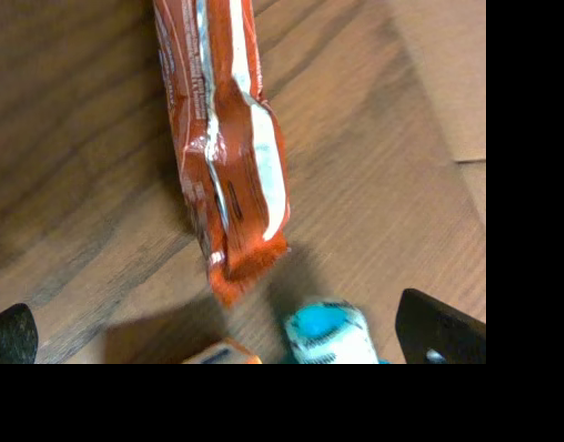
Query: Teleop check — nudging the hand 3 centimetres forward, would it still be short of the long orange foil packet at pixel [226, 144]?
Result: yep
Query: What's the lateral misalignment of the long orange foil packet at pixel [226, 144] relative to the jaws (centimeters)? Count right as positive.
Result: +0.7
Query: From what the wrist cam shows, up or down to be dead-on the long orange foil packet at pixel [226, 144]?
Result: up
